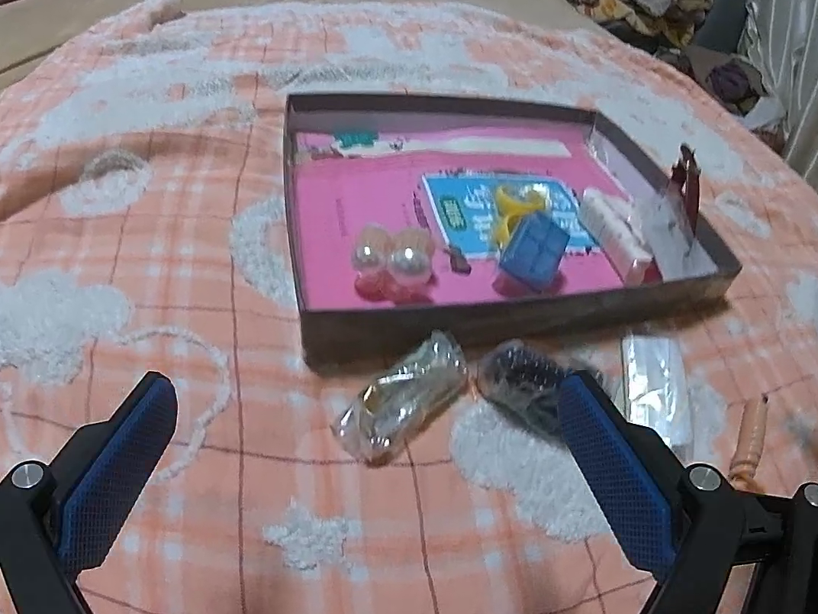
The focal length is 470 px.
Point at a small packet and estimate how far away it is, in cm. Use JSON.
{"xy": [413, 392], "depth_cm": 19.8}
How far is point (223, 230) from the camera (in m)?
0.292
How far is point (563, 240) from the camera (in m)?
0.262
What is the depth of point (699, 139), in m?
0.491
